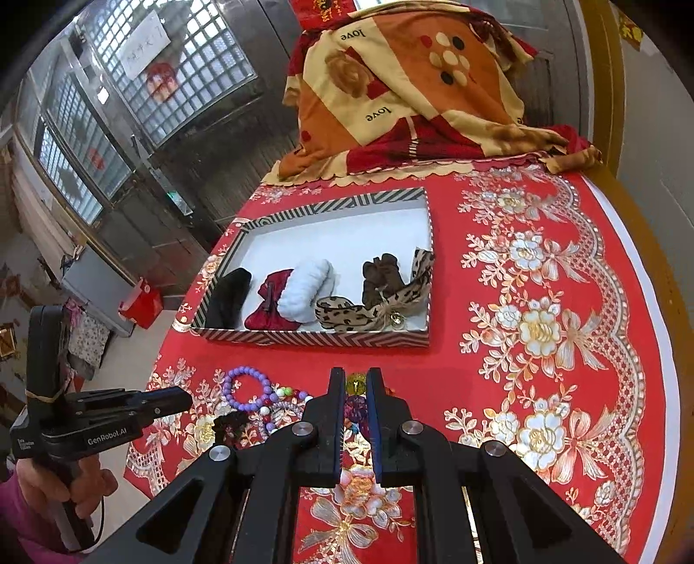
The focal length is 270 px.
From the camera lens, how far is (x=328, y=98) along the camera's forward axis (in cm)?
47.2

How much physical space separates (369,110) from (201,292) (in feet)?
1.707

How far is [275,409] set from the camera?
10.64 inches

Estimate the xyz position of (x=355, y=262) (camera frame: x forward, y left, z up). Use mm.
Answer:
(348, -8, 59)

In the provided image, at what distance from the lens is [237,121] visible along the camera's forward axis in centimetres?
69.7

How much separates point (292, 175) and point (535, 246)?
1.773 ft

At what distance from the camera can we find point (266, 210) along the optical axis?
54.1 cm

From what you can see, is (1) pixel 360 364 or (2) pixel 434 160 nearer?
(1) pixel 360 364

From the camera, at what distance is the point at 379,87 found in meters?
0.435

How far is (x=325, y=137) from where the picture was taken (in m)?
0.520

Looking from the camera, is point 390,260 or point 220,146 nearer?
point 390,260

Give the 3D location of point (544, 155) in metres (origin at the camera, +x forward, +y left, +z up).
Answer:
(0.350, -0.373, 0.292)

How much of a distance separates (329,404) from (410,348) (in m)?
0.185

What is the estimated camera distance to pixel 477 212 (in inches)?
13.23

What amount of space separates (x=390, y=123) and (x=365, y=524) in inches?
25.92

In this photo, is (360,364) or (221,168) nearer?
(360,364)

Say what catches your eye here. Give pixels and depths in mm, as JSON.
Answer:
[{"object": "floral red tablecloth", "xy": [542, 329], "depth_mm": 220}]

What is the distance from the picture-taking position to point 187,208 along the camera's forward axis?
3.621ft
